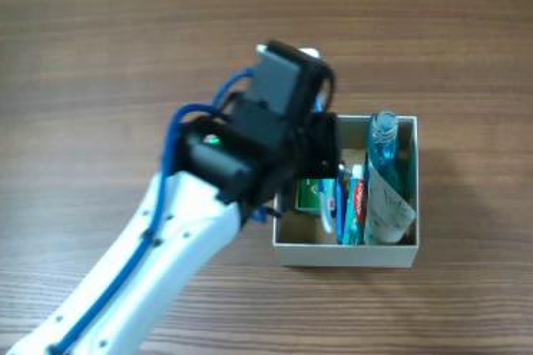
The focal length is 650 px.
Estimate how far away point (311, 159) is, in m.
0.661
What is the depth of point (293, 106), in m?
0.549
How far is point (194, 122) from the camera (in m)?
0.503
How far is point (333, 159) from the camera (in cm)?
65.5
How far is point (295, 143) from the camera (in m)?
0.604
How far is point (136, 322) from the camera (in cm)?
43.4
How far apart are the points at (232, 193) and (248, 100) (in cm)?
9.9
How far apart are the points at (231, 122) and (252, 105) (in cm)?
2.4
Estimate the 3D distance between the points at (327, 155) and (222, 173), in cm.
19.2
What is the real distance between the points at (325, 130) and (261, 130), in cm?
12.6
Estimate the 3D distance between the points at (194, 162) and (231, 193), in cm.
3.9
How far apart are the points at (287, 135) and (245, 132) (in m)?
0.060
